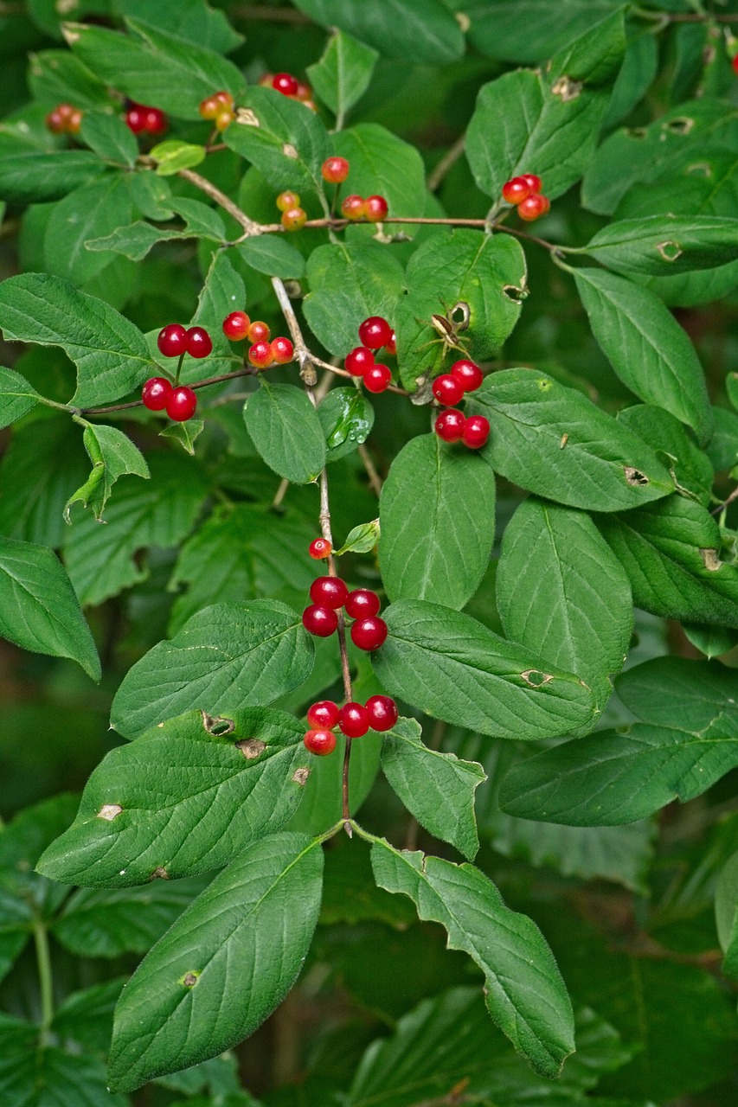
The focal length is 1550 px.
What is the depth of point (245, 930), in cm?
29.6
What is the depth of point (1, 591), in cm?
32.2
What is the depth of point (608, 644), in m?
0.335
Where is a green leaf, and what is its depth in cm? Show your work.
Position in the image: (184, 798)
Edges: (40, 872), (304, 734)
Span in pixels = √((304 - 40)² + (872 - 734)²) = 298 px
Actual span ≈ 5.8 cm
Depth = focal length × actual span / span in pixels = 1550 × 5.8 / 298 = 30.2 cm
